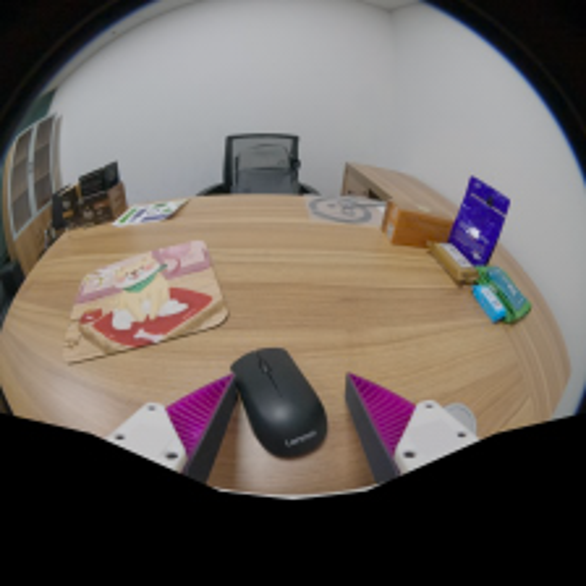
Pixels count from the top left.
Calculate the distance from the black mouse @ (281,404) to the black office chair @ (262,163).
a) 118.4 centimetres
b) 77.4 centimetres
a
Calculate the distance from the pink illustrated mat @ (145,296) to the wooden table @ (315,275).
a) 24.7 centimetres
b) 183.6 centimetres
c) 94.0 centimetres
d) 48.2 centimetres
a
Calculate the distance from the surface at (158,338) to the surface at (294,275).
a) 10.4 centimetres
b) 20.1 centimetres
b
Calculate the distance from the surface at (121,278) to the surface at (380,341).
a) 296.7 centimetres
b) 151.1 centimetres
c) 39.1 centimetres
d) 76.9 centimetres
c
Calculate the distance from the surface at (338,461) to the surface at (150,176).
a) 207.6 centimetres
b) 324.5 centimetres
a
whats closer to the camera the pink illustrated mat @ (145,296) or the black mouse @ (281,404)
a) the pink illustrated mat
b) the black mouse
b
